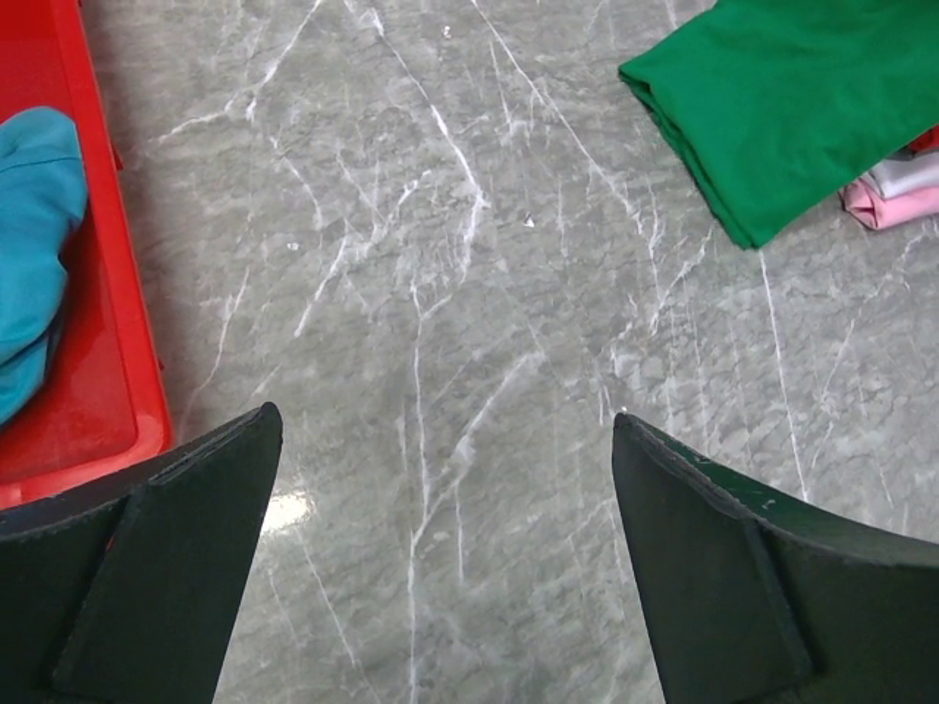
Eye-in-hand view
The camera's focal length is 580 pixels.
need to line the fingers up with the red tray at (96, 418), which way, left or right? Left.
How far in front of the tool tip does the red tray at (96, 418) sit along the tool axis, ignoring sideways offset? ~9.3 cm.
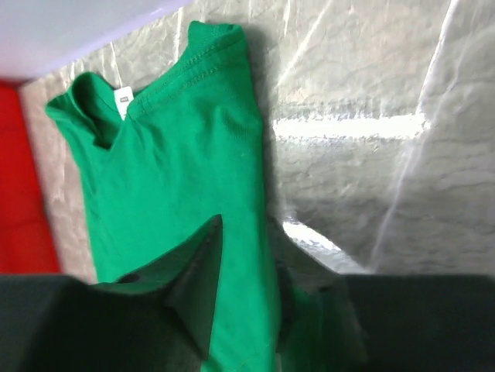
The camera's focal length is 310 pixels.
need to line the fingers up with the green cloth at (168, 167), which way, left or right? Left.
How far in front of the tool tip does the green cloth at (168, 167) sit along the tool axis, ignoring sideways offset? ~5.2 cm.
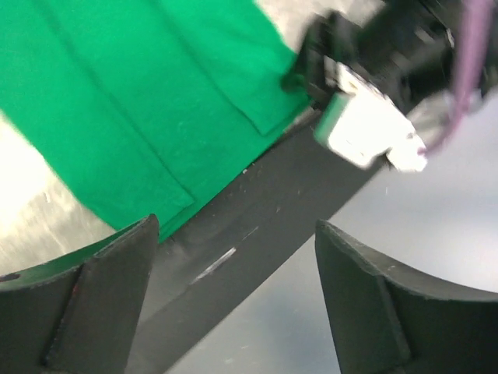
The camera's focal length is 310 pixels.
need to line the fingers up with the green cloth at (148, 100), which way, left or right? Left.
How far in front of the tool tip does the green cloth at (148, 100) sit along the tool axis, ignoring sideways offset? ~17.7 cm.
